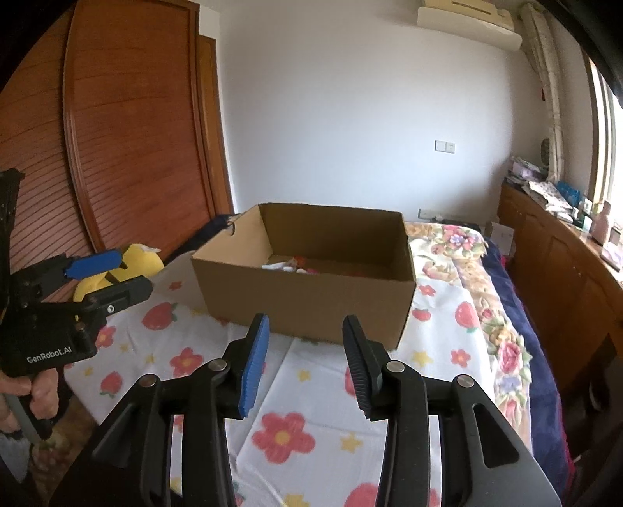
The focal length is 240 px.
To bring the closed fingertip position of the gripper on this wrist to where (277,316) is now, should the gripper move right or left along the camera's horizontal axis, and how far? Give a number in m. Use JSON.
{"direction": "left", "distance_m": 0.040}

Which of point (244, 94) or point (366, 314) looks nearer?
point (366, 314)

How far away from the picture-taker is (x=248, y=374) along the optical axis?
0.08 m

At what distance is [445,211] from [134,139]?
220.5 centimetres

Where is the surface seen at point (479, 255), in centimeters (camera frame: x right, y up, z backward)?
(86.3, 1.6, -95.4)

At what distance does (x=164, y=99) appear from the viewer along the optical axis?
0.76 meters

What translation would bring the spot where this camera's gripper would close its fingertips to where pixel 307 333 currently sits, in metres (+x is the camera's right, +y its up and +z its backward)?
(0.003, -0.071, -0.206)

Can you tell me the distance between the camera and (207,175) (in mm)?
1162

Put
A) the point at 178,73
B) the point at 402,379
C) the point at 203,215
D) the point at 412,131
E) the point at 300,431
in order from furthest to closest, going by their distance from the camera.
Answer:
the point at 412,131
the point at 203,215
the point at 178,73
the point at 300,431
the point at 402,379

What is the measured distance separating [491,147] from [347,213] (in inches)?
74.53

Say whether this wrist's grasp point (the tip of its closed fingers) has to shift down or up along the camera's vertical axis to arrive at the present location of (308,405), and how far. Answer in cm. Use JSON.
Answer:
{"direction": "down", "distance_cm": 14.0}

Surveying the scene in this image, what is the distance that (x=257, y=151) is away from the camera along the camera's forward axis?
2046 mm

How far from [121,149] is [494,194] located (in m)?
2.51

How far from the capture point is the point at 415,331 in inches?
13.25

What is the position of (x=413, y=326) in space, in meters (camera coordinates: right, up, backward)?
(0.174, -0.109, -0.346)

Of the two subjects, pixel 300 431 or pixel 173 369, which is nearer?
pixel 300 431

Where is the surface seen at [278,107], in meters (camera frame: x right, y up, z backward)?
(-0.225, 1.297, -1.765)

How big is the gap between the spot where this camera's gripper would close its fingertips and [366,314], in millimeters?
177

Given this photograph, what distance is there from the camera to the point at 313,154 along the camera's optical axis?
6.314 feet

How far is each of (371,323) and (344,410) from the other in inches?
4.57

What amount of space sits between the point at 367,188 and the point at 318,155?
0.51 m

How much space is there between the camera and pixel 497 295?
0.71 metres

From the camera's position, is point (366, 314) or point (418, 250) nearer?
point (366, 314)

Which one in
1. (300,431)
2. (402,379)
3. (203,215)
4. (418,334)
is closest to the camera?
(402,379)

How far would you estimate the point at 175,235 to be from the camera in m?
1.02

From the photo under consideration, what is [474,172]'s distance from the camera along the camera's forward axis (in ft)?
5.03

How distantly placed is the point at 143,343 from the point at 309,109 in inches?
77.94
